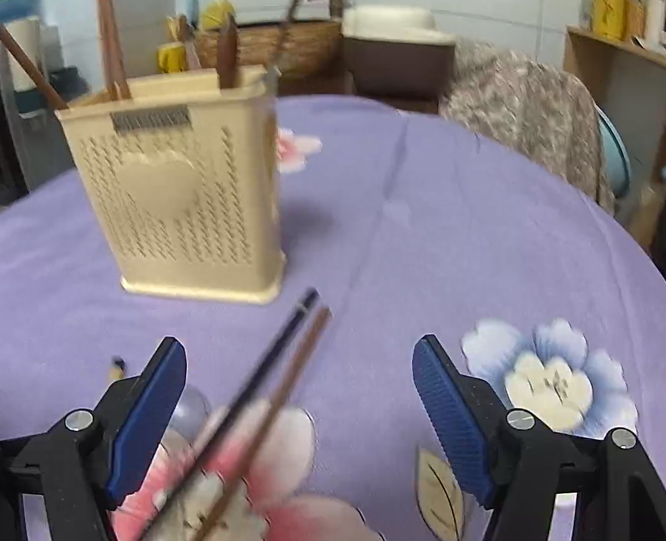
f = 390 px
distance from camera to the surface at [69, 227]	36.0 cm.
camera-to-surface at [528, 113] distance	67.7 cm.
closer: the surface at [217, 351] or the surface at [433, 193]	The surface at [217, 351].
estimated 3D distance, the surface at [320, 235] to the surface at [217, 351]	14.7 cm.
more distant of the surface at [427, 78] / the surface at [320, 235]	The surface at [427, 78].
